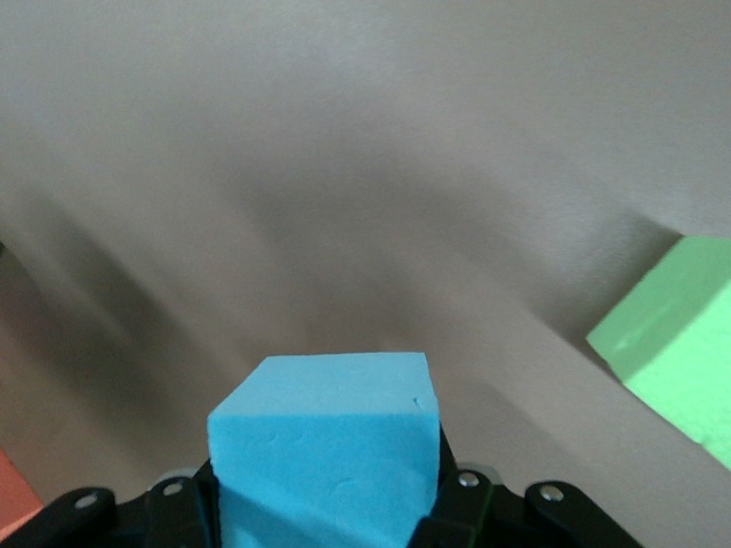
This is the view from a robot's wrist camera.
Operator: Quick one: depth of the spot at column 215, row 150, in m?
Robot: 0.247
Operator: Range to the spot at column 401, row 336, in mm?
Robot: 227
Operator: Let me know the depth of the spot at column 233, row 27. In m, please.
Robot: 0.236
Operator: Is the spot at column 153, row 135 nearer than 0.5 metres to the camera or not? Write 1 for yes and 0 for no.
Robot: 1
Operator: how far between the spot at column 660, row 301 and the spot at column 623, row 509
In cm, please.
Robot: 10.7
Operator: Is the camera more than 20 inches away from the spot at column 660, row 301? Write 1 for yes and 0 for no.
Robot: 0
